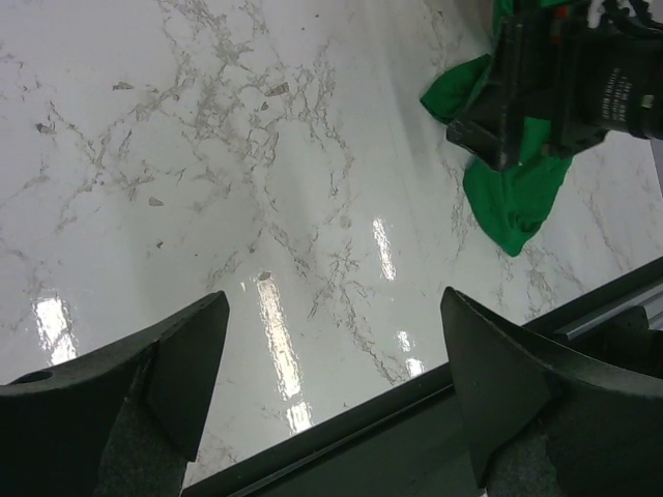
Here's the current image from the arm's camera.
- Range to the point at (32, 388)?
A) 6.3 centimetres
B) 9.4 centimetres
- A
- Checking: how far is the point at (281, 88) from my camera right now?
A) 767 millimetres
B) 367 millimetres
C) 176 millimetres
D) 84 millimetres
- B
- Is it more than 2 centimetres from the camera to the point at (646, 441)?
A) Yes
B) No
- A
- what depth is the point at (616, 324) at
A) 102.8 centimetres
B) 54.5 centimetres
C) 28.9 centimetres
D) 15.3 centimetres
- B
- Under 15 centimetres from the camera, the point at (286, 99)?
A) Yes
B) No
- B
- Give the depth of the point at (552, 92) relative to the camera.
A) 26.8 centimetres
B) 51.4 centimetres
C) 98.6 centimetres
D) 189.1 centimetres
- A
